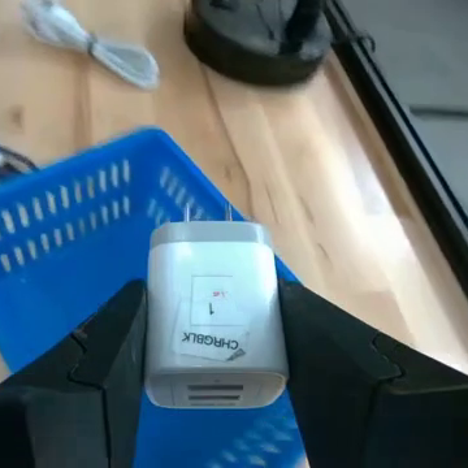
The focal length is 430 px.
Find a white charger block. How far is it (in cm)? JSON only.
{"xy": [216, 359], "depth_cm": 8.5}
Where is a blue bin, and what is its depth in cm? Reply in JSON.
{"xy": [43, 238], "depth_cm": 20.8}
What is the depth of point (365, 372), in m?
0.06
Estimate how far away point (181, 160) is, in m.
0.20
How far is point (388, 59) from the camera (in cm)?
203.7
